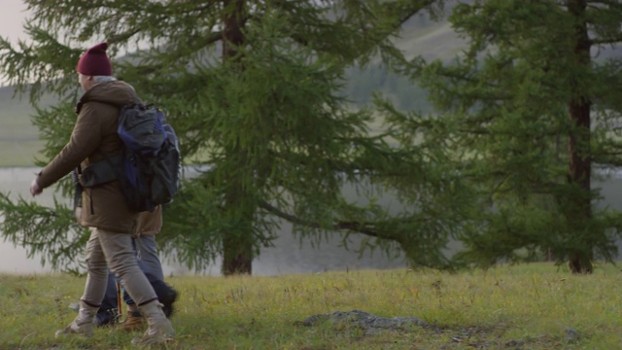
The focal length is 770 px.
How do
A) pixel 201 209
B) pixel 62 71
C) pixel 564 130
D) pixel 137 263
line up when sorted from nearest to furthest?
1. pixel 137 263
2. pixel 201 209
3. pixel 62 71
4. pixel 564 130

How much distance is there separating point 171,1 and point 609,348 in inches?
471

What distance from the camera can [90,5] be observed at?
49.6 ft

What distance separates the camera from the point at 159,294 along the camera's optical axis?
5.95 meters

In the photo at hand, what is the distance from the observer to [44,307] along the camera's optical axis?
7.41m

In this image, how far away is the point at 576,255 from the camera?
18.1 m

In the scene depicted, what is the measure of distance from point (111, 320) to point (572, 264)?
1508 cm

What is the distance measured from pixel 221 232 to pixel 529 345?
324 inches

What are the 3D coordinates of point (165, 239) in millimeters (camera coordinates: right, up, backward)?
(-2622, -1166, -13938)

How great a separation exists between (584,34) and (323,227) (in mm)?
9285

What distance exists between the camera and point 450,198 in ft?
48.2

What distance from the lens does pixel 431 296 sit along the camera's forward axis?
7.62 meters

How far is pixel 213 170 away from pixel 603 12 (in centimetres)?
1016

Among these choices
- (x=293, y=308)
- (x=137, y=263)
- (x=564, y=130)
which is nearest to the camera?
(x=137, y=263)

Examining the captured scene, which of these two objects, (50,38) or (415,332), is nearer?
(415,332)

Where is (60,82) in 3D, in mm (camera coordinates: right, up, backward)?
(-5017, 1861, -15484)

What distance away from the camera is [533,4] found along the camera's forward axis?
1692 cm

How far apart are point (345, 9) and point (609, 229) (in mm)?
8365

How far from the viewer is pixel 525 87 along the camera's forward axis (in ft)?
56.4

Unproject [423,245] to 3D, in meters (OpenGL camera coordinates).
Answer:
(2.14, -1.35, -14.75)

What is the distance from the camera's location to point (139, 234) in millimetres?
5879

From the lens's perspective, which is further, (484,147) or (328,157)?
(484,147)

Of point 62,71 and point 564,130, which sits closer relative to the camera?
point 62,71
